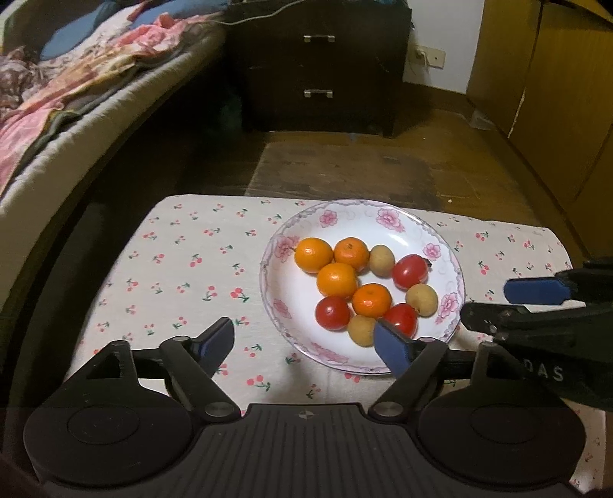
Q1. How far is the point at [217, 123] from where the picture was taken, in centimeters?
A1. 75.9

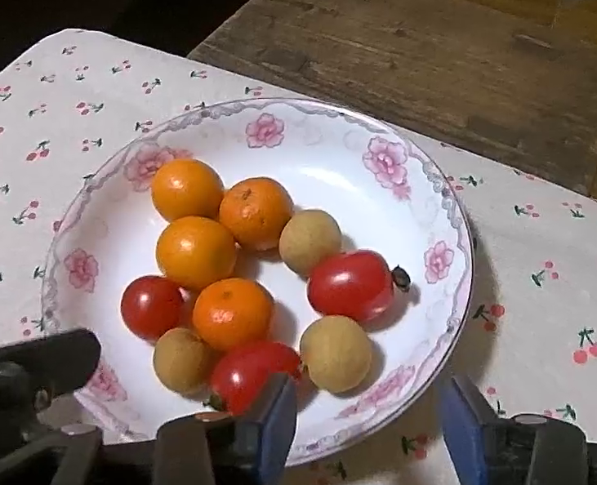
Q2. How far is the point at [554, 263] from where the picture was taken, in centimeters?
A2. 26.3

